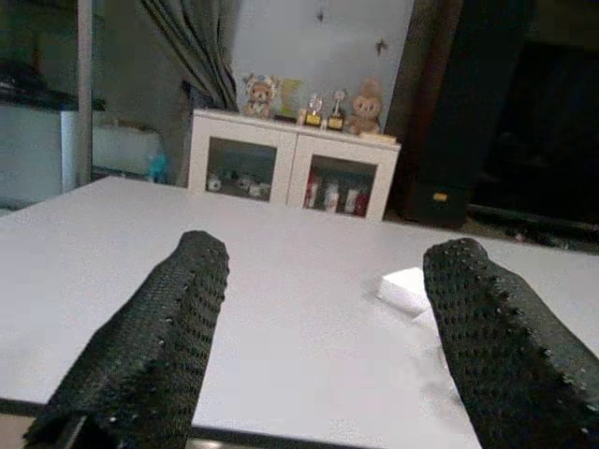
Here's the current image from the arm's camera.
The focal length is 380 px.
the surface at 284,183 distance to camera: 1339 millimetres
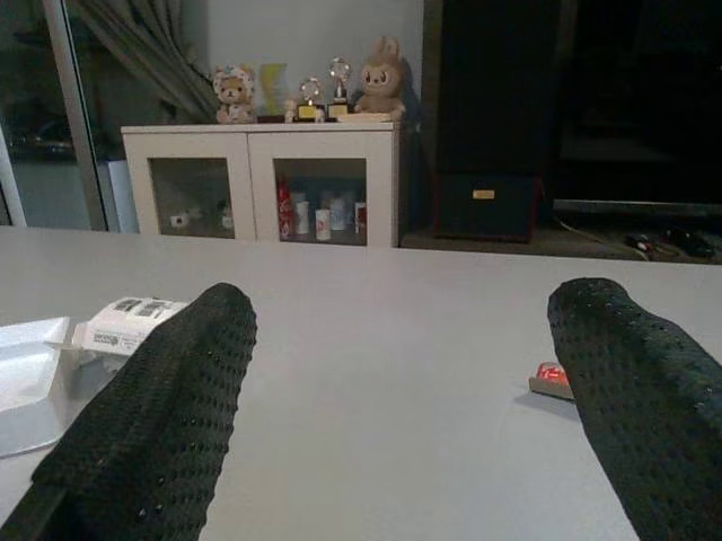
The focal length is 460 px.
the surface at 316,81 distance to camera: 1321 millimetres
